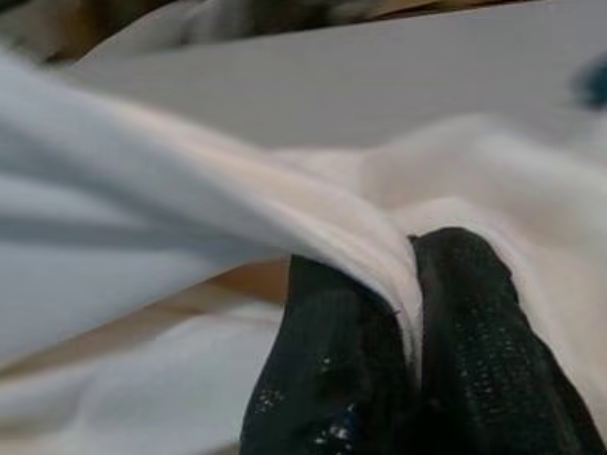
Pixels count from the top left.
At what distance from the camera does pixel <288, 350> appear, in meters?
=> 0.066 m.
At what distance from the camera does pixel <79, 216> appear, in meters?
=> 0.083 m.
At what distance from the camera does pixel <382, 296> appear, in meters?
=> 0.071 m.
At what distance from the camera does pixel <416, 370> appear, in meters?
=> 0.068 m.
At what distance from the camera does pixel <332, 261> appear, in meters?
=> 0.073 m.
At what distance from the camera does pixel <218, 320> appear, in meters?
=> 0.104 m.
